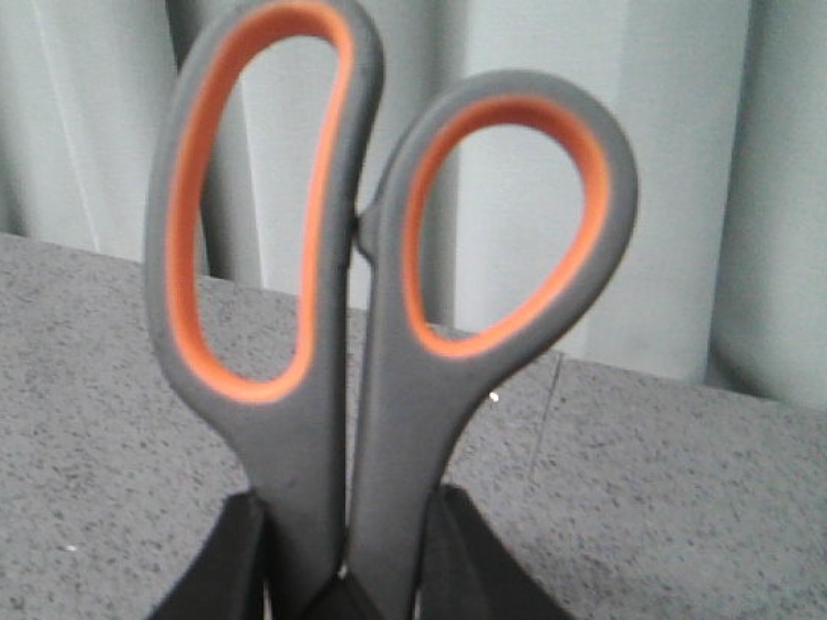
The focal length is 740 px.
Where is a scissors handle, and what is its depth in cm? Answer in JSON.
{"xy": [283, 423], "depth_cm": 11.1}
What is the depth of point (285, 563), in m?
0.112
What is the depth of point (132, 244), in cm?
47.3
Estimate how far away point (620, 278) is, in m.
0.362
